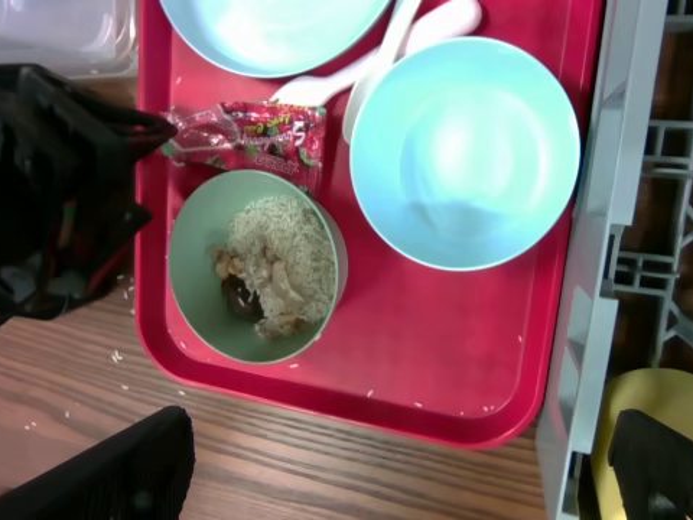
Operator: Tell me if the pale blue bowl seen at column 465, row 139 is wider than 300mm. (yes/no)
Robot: no
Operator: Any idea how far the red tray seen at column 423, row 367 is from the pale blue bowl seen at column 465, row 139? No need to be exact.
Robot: approx. 149mm
